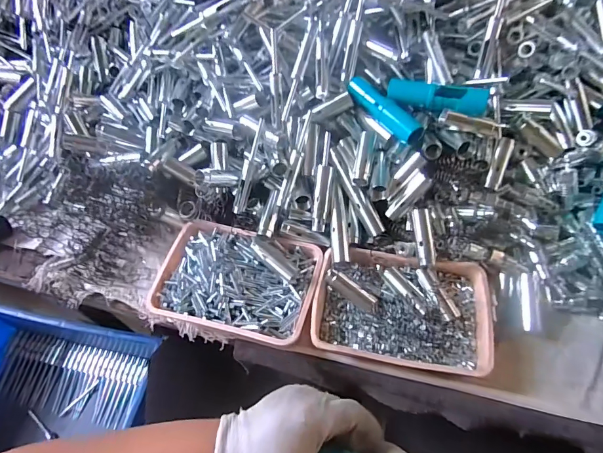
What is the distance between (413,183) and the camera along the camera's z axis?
482 mm

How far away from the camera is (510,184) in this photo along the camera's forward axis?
49.4cm

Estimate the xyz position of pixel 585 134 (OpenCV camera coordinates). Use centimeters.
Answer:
(36.7, -11.9, 49.0)

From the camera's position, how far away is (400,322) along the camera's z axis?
463 mm

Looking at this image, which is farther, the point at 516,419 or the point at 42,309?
the point at 42,309

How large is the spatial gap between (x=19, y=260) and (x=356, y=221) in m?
0.504

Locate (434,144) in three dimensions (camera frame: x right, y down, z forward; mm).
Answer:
(171, -105, 485)

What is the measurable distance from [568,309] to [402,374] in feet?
0.747

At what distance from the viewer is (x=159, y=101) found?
1.879ft

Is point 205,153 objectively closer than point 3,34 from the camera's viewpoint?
Yes

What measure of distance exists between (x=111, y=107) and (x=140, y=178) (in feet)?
0.472

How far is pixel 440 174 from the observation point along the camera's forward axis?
18.88 inches

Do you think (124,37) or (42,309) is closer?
(124,37)

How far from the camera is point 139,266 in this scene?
0.545m

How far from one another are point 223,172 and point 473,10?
39.5 centimetres

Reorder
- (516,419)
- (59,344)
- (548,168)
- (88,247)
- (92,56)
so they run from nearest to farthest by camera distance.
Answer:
(516,419) → (548,168) → (88,247) → (92,56) → (59,344)

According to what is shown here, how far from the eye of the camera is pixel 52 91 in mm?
621

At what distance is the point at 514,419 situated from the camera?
16.65 inches

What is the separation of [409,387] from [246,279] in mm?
234

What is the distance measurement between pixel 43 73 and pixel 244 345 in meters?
0.567

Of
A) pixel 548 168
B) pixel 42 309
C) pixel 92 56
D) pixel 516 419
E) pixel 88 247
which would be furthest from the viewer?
pixel 42 309

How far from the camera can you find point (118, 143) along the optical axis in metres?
0.575

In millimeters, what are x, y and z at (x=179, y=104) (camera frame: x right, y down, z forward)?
(-174, -175, 543)
